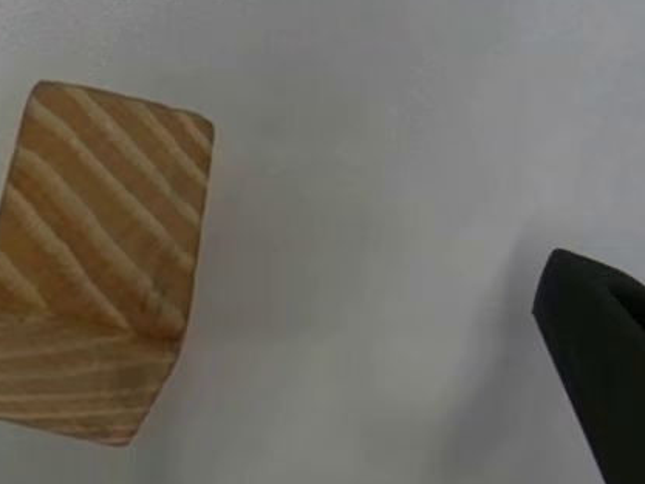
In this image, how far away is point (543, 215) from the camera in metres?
0.151

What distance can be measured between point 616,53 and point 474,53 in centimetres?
1.9

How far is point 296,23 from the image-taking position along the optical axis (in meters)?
0.138

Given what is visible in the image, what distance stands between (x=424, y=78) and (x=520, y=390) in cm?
4.8

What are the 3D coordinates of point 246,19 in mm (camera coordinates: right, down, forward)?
(-11, -30, 137)

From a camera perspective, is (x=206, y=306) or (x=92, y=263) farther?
(x=206, y=306)

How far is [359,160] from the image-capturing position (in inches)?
5.66

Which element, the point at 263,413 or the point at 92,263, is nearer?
the point at 92,263

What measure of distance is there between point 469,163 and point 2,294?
0.068 meters

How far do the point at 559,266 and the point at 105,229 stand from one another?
0.201 ft

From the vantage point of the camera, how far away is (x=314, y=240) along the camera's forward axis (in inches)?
5.70

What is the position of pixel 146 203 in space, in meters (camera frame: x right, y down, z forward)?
(-0.023, -0.005, 0.128)

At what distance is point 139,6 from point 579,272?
0.212ft

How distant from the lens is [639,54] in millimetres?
149

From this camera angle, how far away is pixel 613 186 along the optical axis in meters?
0.152

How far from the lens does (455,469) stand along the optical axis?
0.157 metres

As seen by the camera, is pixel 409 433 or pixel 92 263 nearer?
pixel 92 263

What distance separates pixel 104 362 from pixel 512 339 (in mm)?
63

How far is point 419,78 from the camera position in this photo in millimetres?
143

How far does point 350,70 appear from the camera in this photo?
14.1cm

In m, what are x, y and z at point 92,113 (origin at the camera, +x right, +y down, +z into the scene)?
(-0.031, -0.017, 0.132)
